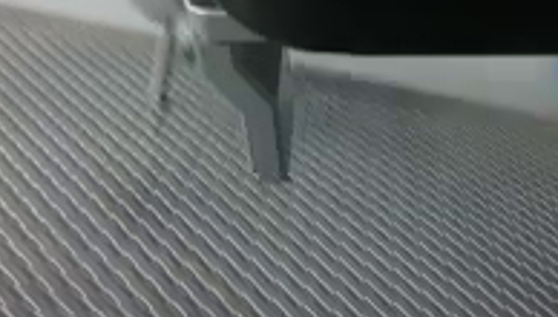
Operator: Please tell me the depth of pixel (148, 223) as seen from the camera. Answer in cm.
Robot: That's 62.5 cm.
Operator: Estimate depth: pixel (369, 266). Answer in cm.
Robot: The depth is 61.8 cm.
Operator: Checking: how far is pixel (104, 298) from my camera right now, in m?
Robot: Approximately 0.547 m.
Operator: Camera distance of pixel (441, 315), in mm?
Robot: Roughly 581 mm.
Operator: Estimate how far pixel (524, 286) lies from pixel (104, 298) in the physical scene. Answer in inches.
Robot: Looks like 11.6 in.
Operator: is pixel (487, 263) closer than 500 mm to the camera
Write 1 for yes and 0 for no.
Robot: 0
